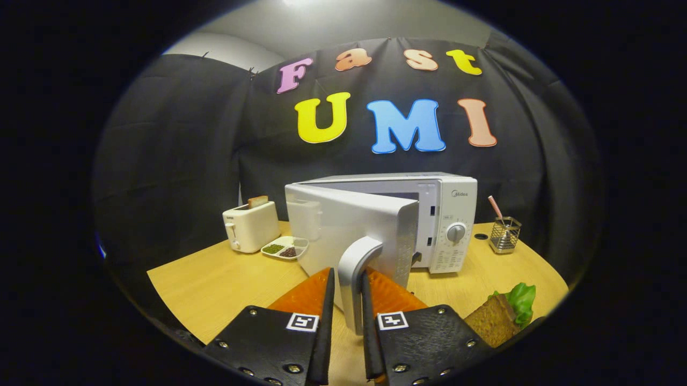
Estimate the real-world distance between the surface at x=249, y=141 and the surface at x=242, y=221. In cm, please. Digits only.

71.7

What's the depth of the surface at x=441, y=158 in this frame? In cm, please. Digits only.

65.6

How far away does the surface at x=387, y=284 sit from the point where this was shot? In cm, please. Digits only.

11.1

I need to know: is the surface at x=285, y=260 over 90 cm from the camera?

No

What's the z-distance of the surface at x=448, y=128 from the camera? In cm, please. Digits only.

62.0

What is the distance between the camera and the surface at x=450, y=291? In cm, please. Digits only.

26.6

